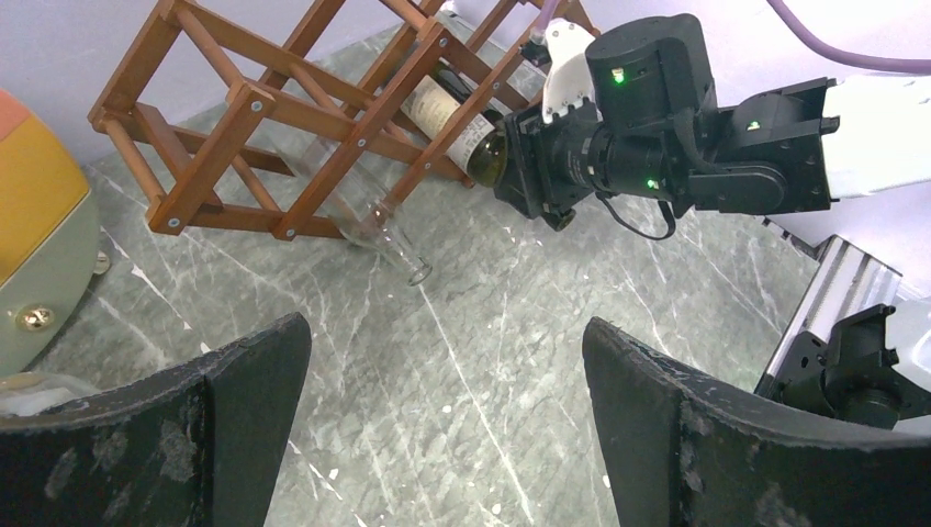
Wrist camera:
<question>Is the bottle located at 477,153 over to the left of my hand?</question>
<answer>no</answer>
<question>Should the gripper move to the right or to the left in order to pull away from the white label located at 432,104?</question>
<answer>right</answer>
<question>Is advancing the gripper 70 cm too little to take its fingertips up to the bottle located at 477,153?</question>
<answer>no</answer>
